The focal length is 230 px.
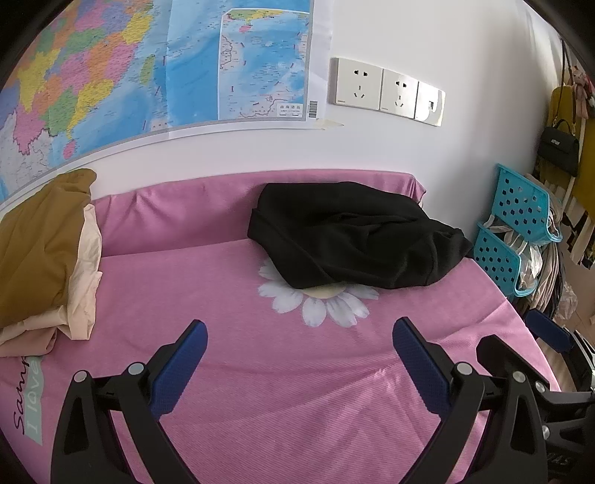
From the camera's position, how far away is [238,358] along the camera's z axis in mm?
195

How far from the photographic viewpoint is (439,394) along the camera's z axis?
2.46 inches

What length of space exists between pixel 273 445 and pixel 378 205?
1.194ft

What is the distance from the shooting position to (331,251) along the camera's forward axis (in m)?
0.28

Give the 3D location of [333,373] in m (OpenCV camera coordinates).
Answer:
(0.035, 0.109, 0.191)

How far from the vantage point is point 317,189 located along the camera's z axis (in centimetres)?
34.9

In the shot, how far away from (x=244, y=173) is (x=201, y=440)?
348mm

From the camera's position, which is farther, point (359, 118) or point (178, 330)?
point (359, 118)

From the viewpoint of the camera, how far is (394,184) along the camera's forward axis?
1.332 ft

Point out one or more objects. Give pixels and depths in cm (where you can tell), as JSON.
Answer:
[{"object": "map", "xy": [149, 63]}, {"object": "crumpled black garment", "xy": [357, 235], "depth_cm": 31.4}, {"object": "pink cloth-covered table", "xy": [260, 372], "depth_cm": 18.8}]

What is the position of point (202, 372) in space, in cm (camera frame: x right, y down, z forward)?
(-8.7, 10.9, 18.1)

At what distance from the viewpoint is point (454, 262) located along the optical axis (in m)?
0.29

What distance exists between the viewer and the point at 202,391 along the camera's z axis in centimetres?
16.7

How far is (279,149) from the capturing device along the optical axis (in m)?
0.32

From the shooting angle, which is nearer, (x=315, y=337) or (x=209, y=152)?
(x=315, y=337)

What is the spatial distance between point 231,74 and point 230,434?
407mm

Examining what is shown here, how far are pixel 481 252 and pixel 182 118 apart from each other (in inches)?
31.49

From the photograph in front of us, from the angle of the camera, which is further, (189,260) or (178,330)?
(189,260)
